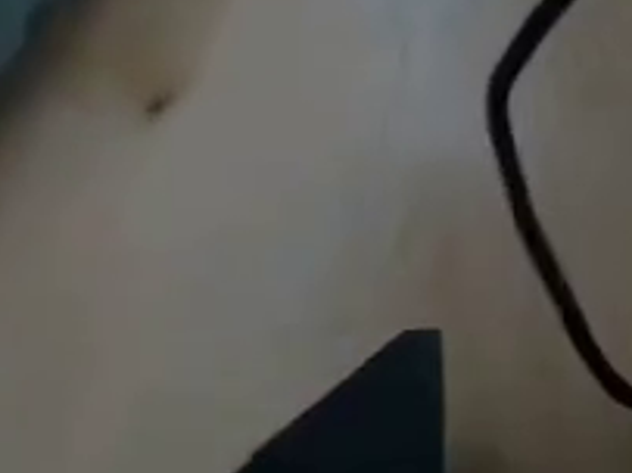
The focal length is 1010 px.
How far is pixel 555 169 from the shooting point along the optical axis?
144mm

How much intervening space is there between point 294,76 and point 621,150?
5.9 centimetres

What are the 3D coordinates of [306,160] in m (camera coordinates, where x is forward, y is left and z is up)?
(0.156, 0.001, 0.012)

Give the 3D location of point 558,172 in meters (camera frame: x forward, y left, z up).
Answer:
(0.144, -0.036, 0.009)

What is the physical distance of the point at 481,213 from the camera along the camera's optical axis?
14.0 centimetres

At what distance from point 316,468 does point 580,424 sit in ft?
0.158

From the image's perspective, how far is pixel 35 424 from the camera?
0.126 metres

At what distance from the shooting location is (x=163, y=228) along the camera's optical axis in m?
0.150

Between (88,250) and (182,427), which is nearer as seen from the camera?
(182,427)

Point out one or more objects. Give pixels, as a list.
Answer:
- black cord (530,231)

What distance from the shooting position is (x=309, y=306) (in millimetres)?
133

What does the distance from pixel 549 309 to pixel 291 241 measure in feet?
0.125

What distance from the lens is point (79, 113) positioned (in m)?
0.176

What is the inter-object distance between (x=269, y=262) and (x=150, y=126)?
4.2cm

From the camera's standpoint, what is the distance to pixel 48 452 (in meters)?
0.122

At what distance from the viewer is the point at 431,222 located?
5.53 inches

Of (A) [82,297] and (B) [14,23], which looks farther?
(B) [14,23]
